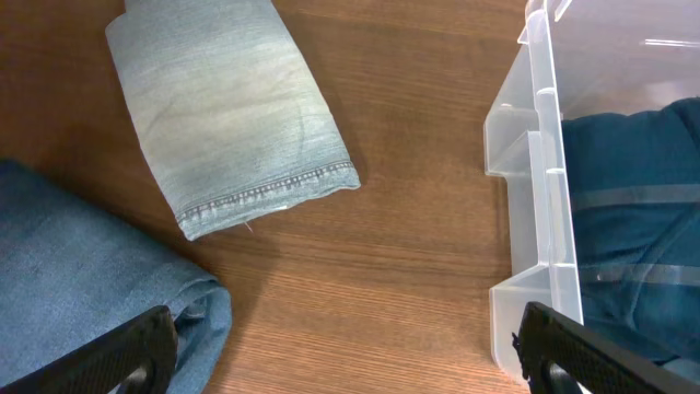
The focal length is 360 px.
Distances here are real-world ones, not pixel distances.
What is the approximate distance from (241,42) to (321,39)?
9.3 centimetres

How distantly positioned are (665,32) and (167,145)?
0.385 metres

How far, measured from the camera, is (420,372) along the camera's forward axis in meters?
0.281

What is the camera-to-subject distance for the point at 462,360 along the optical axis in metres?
0.283

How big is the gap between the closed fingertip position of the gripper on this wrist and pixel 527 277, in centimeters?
18.0

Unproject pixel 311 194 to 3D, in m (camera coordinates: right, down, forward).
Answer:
(-0.034, -0.003, 0.300)

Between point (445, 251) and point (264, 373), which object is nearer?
point (264, 373)

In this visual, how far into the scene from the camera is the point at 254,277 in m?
0.304

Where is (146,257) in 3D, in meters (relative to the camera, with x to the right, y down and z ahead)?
(-0.148, 0.043, 0.255)

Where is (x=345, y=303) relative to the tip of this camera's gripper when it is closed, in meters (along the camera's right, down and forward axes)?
(-0.004, 0.054, 0.202)

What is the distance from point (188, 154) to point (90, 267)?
0.350ft

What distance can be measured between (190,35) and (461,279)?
32.1 cm

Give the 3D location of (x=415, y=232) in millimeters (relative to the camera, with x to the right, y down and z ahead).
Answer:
(57, 30, 316)

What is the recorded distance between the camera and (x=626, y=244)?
24.4 cm

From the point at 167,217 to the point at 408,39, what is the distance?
302mm

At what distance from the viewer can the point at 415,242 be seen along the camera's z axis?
31.3 cm

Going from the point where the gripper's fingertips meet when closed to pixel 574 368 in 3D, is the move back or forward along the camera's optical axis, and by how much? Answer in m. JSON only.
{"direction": "back", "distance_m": 0.022}

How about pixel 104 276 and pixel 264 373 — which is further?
pixel 264 373

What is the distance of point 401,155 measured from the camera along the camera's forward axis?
33.9cm

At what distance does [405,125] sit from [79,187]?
31.4cm

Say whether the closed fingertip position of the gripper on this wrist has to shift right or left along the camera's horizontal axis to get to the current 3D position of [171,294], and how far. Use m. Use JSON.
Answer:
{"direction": "left", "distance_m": 0.122}

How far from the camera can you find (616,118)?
275 mm

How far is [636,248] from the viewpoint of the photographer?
0.241m

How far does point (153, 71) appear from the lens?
304 mm

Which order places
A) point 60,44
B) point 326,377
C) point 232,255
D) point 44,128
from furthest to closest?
1. point 60,44
2. point 44,128
3. point 232,255
4. point 326,377

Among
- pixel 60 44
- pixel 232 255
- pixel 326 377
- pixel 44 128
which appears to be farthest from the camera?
pixel 60 44
